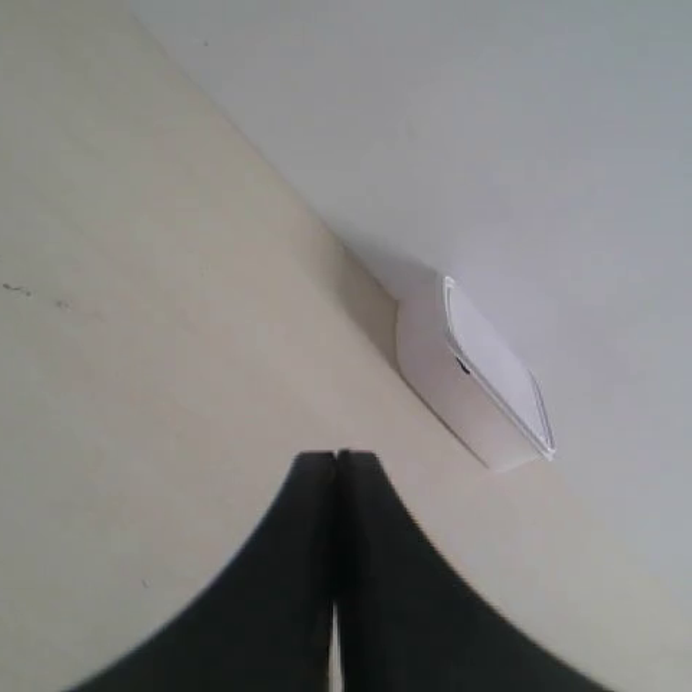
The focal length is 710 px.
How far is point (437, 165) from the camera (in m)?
0.658
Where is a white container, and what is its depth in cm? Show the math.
Pixel: (457, 361)
Opposite edges: (405, 300), (536, 457)
Apparent span = √((536 - 405)² + (457 - 300)²) = 204 px
True span ≈ 19.8 cm
Depth = focal length · true span / apparent span = 710 · 19.8 / 204 = 68.9 cm
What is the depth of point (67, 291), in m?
0.364
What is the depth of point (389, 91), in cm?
62.0
